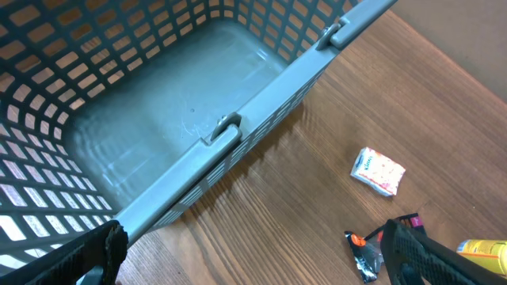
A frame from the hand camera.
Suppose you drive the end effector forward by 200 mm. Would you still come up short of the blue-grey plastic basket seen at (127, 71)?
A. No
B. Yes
B. Yes

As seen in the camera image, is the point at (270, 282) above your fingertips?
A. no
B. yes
A. no

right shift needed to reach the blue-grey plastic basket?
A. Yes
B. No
B. No

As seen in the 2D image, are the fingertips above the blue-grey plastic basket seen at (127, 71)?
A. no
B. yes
A. no

